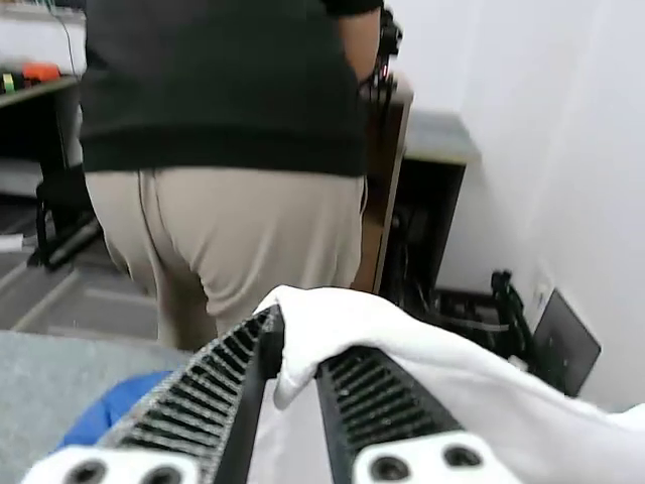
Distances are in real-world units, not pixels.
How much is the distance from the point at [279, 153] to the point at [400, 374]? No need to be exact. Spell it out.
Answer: four hundred thirty-six millimetres
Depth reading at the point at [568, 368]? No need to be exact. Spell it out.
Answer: one thousand one hundred forty-nine millimetres
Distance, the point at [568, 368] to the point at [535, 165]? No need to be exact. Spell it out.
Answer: five hundred twenty-three millimetres
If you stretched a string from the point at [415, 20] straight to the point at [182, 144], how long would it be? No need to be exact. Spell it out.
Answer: one thousand seven millimetres
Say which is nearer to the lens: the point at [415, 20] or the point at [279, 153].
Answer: the point at [279, 153]
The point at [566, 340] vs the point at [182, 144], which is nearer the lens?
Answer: the point at [182, 144]
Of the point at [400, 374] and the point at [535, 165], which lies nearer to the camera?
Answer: the point at [400, 374]
